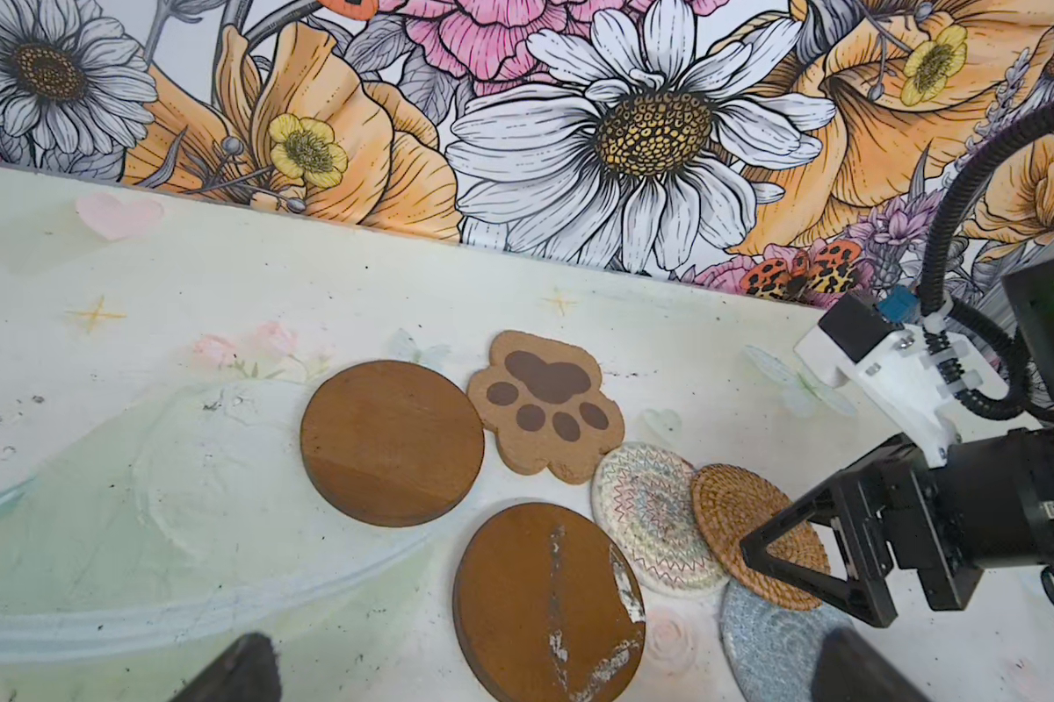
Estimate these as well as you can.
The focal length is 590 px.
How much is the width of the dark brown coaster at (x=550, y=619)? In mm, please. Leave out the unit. 108
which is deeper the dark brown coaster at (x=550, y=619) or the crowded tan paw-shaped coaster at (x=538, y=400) crowded tan paw-shaped coaster
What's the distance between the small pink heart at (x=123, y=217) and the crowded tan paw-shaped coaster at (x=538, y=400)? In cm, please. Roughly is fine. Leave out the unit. 32
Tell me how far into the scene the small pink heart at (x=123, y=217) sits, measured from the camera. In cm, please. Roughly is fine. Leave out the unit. 42
